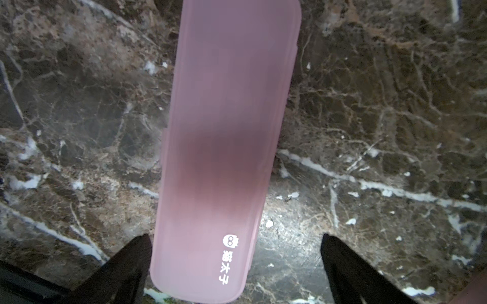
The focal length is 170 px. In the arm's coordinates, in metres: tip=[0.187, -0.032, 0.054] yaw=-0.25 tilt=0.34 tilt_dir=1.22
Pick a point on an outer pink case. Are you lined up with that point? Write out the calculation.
Outer pink case: at (237, 49)
Going straight down, the gripper lands at: (238, 217)
Error right in the picture ≈ 0.000 m
Error up in the picture ≈ 0.105 m
Picture right, in the arm's axes = (cos(yaw), sin(yaw)) = (cos(-0.25), sin(-0.25)) = (0.969, -0.247)
Picture up, in the arm's axes = (-sin(yaw), cos(yaw)) = (0.247, 0.969)
Move = error right × picture right + error up × picture up = 0.000 × (0.969, -0.247) + 0.105 × (0.247, 0.969) = (0.026, 0.102) m
New position = tip + move = (0.187, -0.032) + (0.026, 0.102) = (0.213, 0.070) m
Length of the move = √(0.026² + 0.102²) = 0.105 m
Lined up (within 0.02 m)? 0.105 ≥ 0.02, so no
